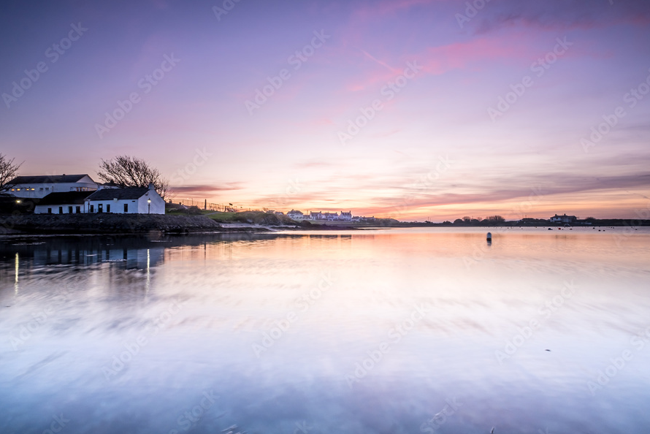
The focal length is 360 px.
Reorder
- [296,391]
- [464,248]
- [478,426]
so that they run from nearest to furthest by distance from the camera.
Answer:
[478,426] < [296,391] < [464,248]

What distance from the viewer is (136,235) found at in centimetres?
5430

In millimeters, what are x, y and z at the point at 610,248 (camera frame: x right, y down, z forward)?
(26935, 3037, 33258)

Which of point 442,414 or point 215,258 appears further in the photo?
point 215,258

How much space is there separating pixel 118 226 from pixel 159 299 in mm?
54826

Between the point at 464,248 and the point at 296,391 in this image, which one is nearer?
the point at 296,391

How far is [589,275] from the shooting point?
16680mm

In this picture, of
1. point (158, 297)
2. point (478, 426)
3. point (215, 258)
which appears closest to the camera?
point (478, 426)

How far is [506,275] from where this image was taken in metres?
16.9

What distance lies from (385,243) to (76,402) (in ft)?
130

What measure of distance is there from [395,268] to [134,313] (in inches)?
531

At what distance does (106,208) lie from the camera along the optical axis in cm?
6774

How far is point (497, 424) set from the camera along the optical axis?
13.8 feet

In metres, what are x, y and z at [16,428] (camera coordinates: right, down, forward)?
(-3.57, 2.45, 4.16)

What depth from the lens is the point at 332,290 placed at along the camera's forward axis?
1322cm

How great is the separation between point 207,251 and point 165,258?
5.03m

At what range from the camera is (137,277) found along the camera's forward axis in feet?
49.9

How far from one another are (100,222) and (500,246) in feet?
198

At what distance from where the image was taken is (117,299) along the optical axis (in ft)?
36.4

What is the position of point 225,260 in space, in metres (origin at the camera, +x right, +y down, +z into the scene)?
(-6.19, 2.73, 22.24)

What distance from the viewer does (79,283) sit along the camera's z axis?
13.5 meters

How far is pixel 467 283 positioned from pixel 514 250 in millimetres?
20781

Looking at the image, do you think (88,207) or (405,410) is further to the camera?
(88,207)
